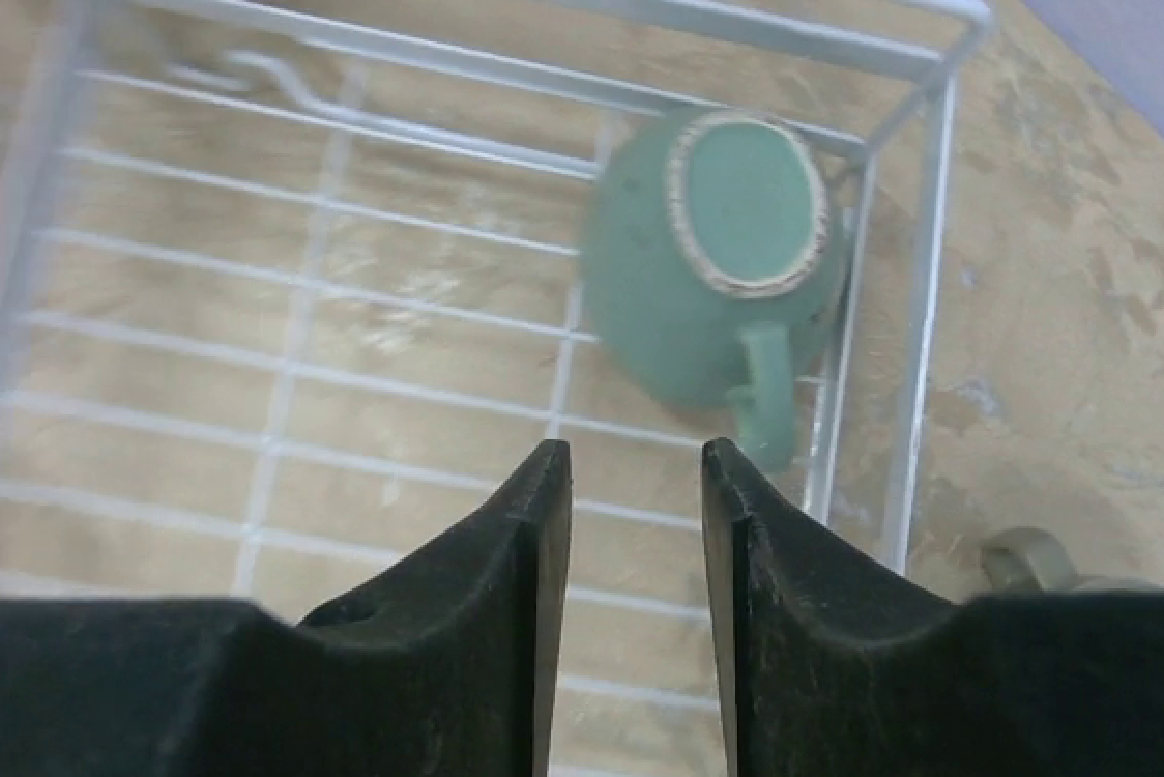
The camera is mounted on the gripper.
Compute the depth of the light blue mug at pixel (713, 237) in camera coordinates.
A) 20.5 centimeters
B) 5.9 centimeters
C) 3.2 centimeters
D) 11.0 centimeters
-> A) 20.5 centimeters
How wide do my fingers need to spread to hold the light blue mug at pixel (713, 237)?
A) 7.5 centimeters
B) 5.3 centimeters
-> A) 7.5 centimeters
